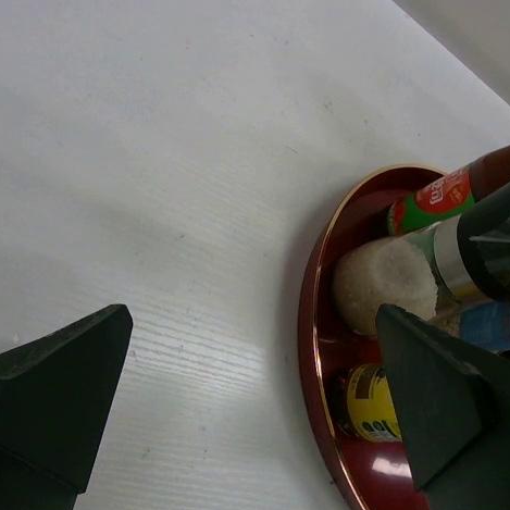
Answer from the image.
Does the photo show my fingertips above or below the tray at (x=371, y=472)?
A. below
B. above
B
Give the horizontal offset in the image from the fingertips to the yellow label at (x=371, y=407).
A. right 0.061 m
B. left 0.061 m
A
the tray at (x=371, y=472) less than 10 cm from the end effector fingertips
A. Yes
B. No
B
